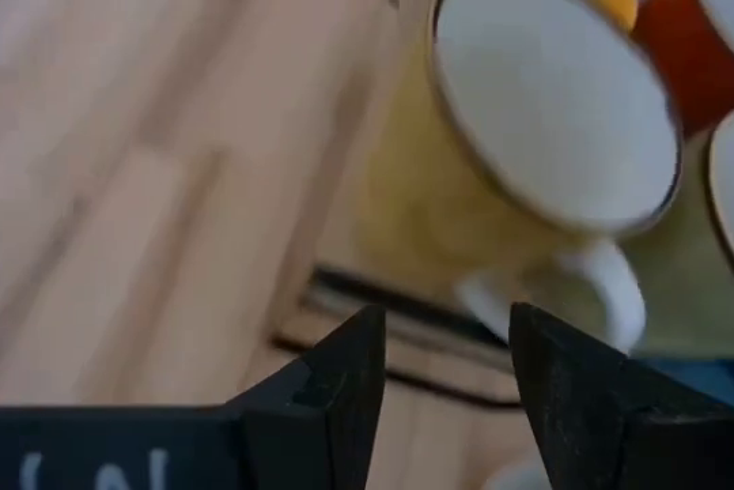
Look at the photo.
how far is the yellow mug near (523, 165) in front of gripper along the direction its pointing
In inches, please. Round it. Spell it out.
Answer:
One inch.
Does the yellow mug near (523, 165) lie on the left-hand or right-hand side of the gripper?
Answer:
Right.
